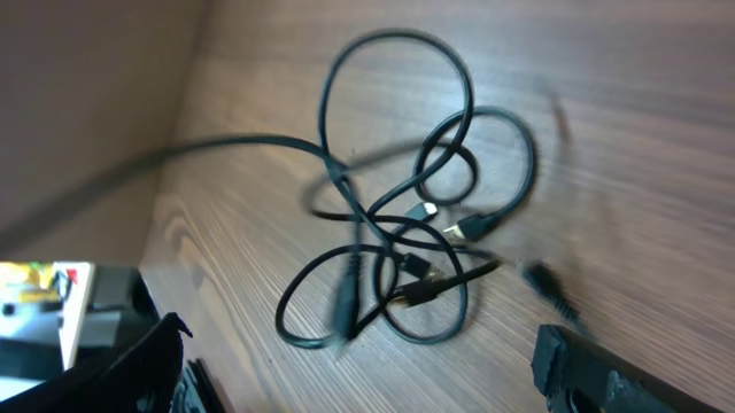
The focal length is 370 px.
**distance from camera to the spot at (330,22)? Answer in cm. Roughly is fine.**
~44cm

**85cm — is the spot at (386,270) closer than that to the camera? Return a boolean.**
True

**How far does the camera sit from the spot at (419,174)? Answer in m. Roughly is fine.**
~0.33m

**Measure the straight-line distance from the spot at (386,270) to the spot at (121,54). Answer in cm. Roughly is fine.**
~69cm

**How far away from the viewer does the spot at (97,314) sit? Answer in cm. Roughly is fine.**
~219cm

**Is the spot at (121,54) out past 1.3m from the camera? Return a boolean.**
False

